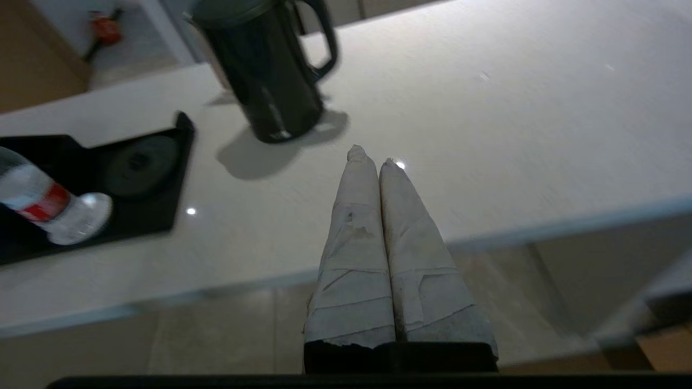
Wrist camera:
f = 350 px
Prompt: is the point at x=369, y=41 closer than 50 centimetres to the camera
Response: no

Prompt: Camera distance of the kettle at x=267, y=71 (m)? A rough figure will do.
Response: about 0.53 metres

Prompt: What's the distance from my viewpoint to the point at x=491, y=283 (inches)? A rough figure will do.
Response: about 49 inches

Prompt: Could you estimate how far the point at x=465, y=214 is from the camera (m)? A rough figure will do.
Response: about 0.48 metres

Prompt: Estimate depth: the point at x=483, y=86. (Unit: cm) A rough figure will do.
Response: about 61 centimetres

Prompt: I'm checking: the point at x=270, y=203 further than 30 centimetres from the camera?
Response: yes

